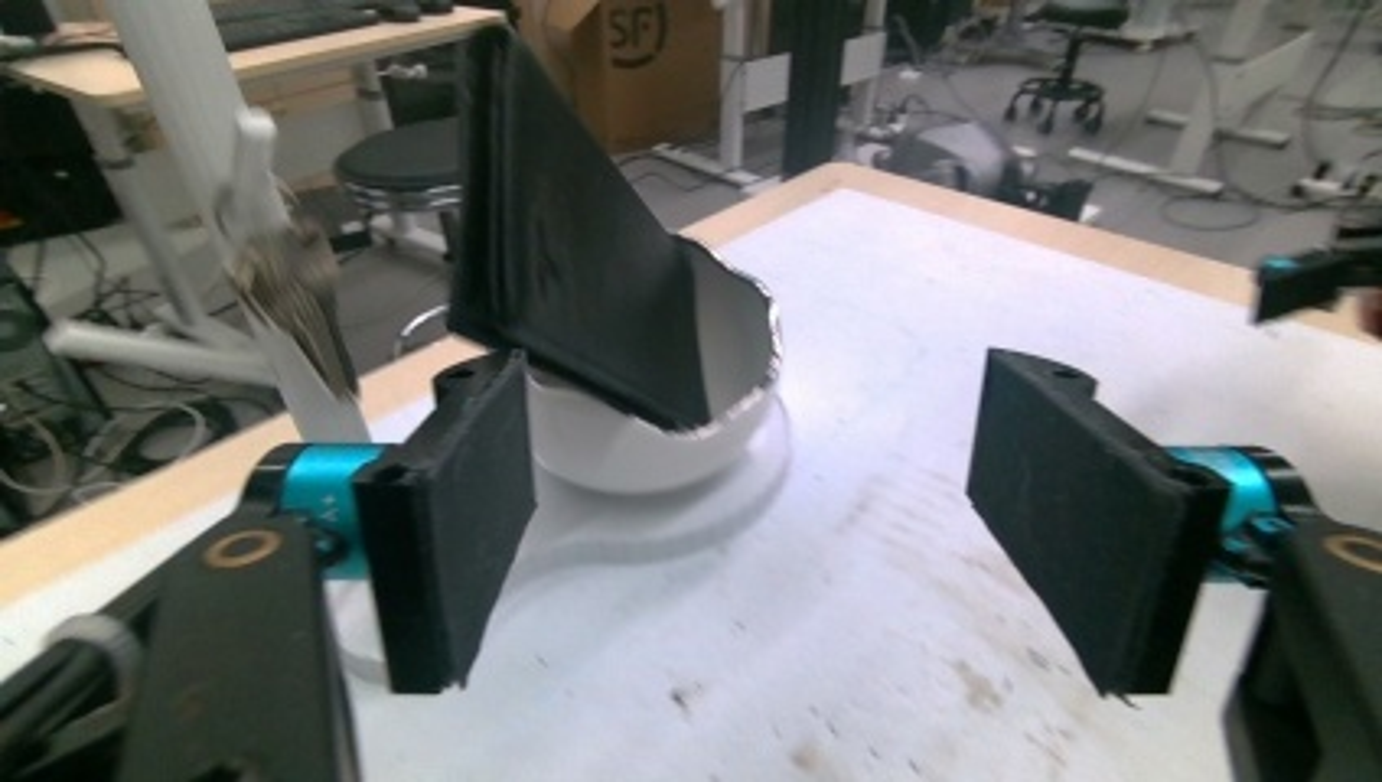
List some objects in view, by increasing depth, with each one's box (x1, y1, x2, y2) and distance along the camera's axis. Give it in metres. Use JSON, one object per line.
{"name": "black folded panel", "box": [968, 349, 1229, 694], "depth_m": 0.088}
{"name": "black folded panel", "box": [450, 26, 711, 430], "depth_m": 0.223}
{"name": "white bowl", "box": [528, 238, 779, 495], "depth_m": 0.290}
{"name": "wooden desk", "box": [0, 166, 1382, 782], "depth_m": 0.305}
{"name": "black stool", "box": [336, 117, 463, 257], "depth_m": 1.044}
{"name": "wooden desk", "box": [7, 7, 502, 108], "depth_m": 1.055}
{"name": "cardboard box", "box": [522, 0, 720, 153], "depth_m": 2.527}

